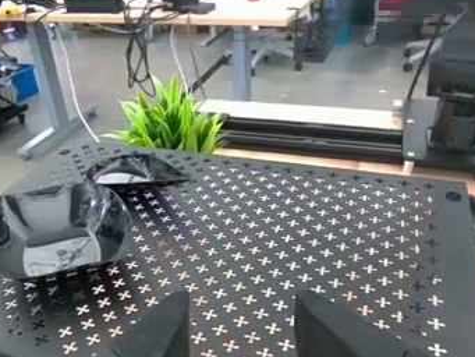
Query: Shift the hand to face the small green plant at (166, 113): how much over and up or down?
Result: left by 4.7 cm, up by 1.8 cm
Query: Approach-axis distance from fingertips to the small green plant at (166, 113), please.
Result: 34.7 cm
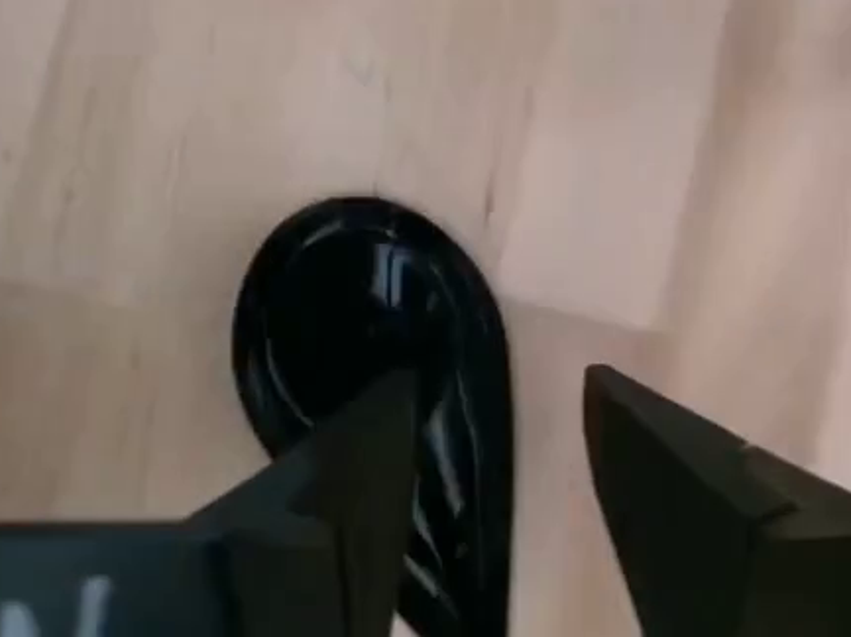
Query: Shift the hand to face the glossy black teardrop-shaped mini plate at (370, 331): how much over and up or down?
Result: left by 2.4 cm, up by 1.0 cm
Query: Approach-axis distance from fingertips to the glossy black teardrop-shaped mini plate at (370, 331), please.
Result: 0.6 cm
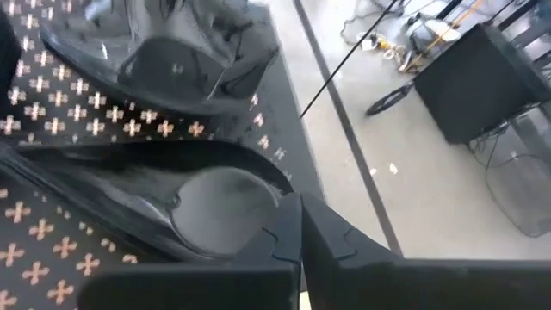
Query: Shift the hand to face the teardrop plate at (216, 207): how much over and up or down?
Result: left by 3.7 cm, down by 1.3 cm
Query: Approach-axis distance from fingertips to the teardrop plate at (216, 207), please.
Result: 1.9 cm
